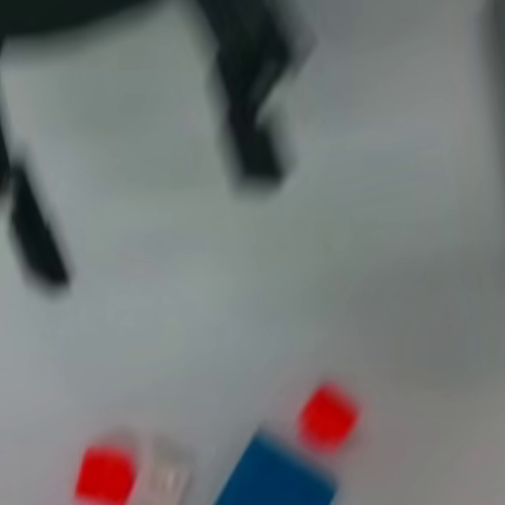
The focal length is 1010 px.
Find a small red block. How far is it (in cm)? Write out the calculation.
Location: (328, 417)
Endpoints: (310, 445), (345, 393)
Span in pixels = √((345 − 310)² + (445 − 393)²) = 63 px
Physical span ≈ 2.2 cm
Depth = focal length × physical span / span in pixels = 1010 × 2.2 / 63 = 35.3 cm
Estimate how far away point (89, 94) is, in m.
0.39
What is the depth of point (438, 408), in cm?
34.7
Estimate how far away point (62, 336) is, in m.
0.36
